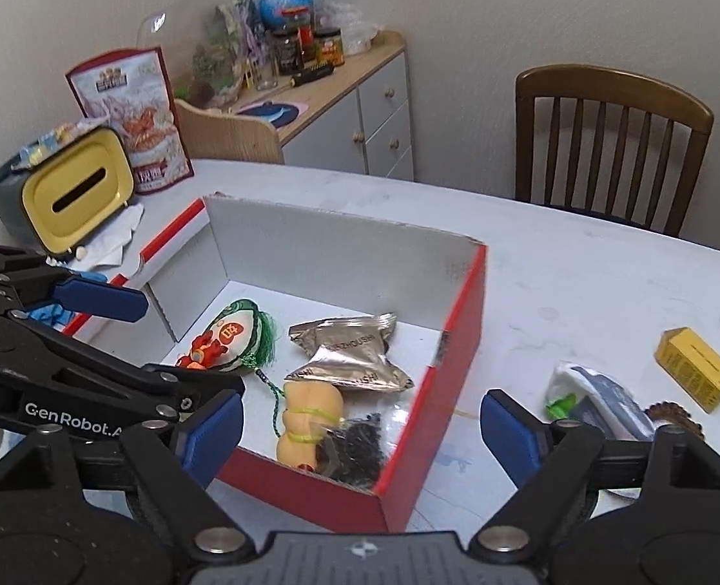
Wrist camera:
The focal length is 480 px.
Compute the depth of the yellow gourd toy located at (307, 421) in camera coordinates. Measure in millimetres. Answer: 322 millimetres, roughly.
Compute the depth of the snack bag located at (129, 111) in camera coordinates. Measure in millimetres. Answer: 612 millimetres, roughly.
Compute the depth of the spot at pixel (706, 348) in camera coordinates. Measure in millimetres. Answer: 332 millimetres, roughly.
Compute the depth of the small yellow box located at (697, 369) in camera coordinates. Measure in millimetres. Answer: 323 millimetres, roughly.
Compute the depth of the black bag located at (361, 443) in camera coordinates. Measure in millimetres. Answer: 306 millimetres, roughly.
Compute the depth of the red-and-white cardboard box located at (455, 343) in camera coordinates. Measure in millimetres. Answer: 313 millimetres, roughly.
